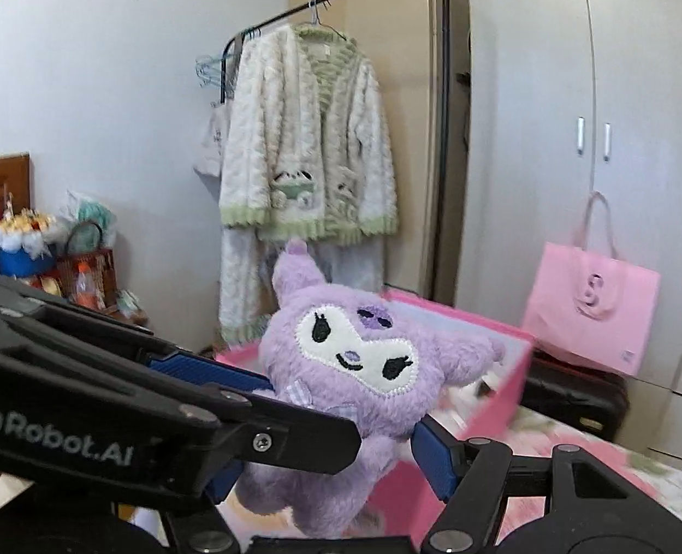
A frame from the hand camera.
**Relative to the camera, is the spot at (x=365, y=386) nearer than the spot at (x=354, y=155)? Return a boolean.**
true

**Distance, the spot at (x=365, y=386) to the spot at (x=320, y=438)? A rough figure will do.**
~42 millimetres

**The spot at (x=168, y=313): less than 2000 millimetres from camera? Return a boolean.**
true

**Are the camera and the spot at (x=115, y=225) separated by more than 850 millimetres? Return a boolean.**
true

